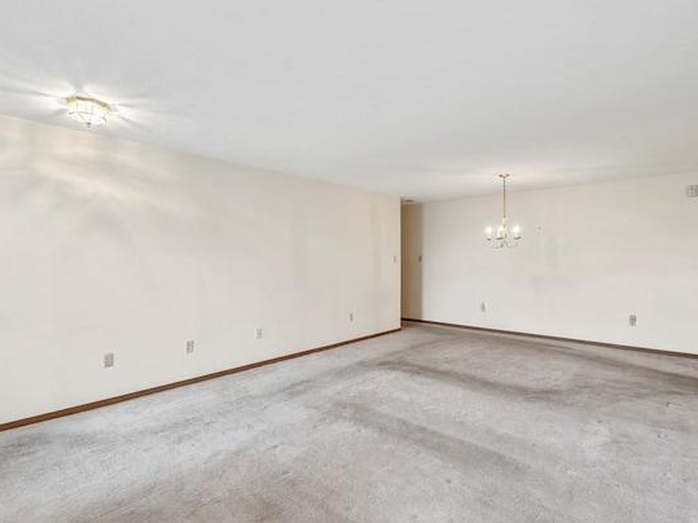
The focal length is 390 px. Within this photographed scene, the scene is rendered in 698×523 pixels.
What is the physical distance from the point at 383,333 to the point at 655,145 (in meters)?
4.36

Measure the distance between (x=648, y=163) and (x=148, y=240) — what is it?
554cm

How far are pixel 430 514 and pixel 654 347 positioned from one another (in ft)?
16.1

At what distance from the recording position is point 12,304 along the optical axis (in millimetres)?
3005

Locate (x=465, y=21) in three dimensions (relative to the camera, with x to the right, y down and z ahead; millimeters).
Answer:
(543, -1121, 1827)

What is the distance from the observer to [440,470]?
7.83 feet

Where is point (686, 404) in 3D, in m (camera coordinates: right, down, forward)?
(2.97, 1.26, 3.44)

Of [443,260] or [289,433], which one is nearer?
[289,433]

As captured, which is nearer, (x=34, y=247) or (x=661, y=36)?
(x=661, y=36)

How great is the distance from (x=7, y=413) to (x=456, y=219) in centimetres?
657

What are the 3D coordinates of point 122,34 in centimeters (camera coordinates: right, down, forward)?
(-111, -111, 190)

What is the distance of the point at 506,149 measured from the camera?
393 centimetres

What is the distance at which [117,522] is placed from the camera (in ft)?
6.36

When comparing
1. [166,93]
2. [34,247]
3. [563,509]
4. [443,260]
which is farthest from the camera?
[443,260]

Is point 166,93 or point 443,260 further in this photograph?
point 443,260

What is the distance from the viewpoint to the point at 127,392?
142 inches

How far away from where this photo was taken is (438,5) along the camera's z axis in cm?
171

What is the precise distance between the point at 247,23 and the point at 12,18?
1.07m

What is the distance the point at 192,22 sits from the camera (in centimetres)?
182

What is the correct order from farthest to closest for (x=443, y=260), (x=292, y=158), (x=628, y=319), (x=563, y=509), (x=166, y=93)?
1. (x=443, y=260)
2. (x=628, y=319)
3. (x=292, y=158)
4. (x=166, y=93)
5. (x=563, y=509)

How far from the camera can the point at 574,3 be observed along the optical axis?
1700 millimetres

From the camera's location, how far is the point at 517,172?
497 centimetres

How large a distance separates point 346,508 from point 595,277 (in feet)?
17.2
